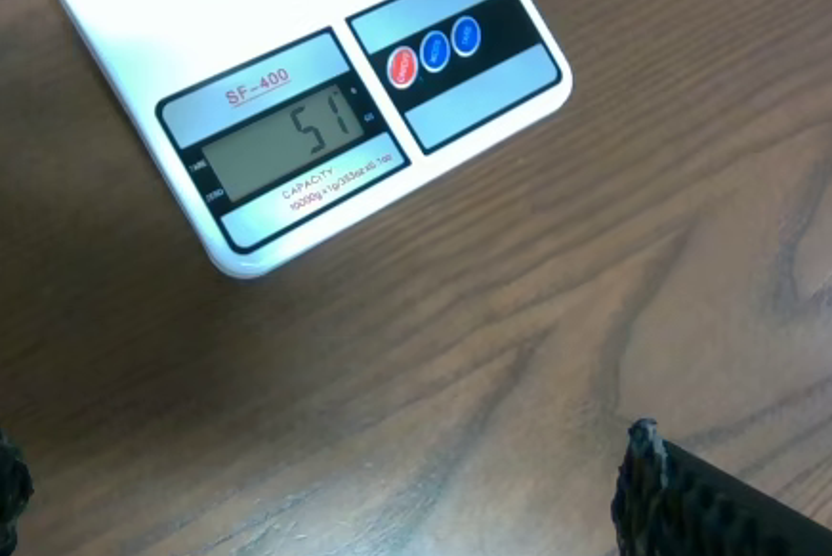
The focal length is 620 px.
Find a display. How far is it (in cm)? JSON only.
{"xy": [292, 136], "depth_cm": 20.2}
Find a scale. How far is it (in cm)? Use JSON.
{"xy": [327, 52], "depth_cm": 21.0}
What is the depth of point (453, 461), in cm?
19.8
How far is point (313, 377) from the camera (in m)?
0.199
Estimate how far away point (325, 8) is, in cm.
21.3
